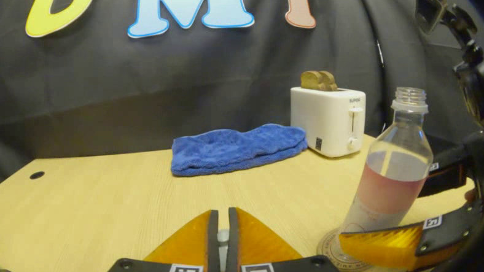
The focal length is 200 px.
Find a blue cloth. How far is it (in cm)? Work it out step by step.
Location: (225, 150)
Edge pixels: (172, 156), (306, 141)
Apparent span = sqrt((306 - 172)^2 + (156 - 141)^2) = 135 px
Physical span ≈ 37.3 cm
Distance = focal length * physical span / apparent span = 200 * 37.3 / 135 = 55.3 cm
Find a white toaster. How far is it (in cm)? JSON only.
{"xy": [326, 112], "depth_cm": 43.5}
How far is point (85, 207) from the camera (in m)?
0.30
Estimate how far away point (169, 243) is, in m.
0.09
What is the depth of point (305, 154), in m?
0.51
